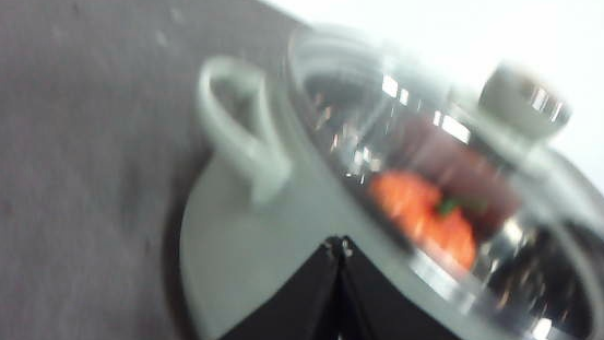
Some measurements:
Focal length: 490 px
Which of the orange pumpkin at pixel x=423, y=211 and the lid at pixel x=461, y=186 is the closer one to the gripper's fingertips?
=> the orange pumpkin
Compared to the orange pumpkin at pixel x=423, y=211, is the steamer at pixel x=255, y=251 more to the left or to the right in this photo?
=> left
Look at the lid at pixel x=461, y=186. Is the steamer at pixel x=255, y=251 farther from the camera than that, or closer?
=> closer
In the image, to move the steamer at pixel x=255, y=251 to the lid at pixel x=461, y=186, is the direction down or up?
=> up
